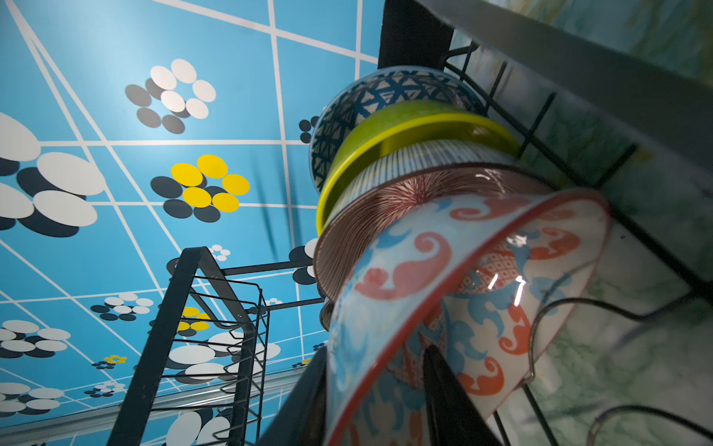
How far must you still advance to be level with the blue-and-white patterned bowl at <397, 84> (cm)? About 7.6 centimetres along the axis.
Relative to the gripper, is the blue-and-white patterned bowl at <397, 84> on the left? no
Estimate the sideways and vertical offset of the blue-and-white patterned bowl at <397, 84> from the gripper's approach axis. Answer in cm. Go 1.2 centimetres right and 8.8 centimetres up.
